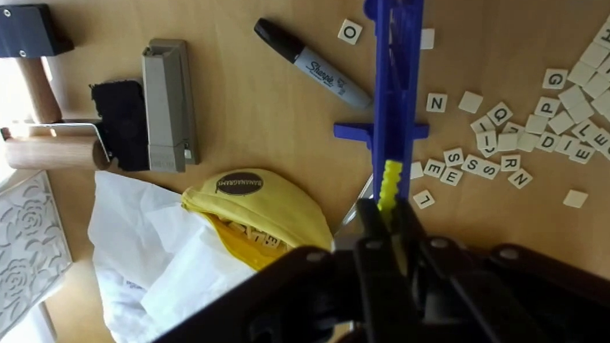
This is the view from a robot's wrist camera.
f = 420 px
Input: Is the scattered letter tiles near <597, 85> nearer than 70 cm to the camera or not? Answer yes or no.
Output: Yes.
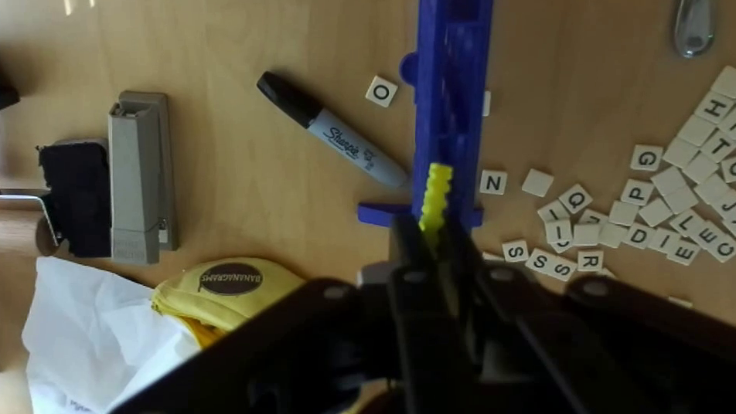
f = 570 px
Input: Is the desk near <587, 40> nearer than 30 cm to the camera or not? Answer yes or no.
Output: No.
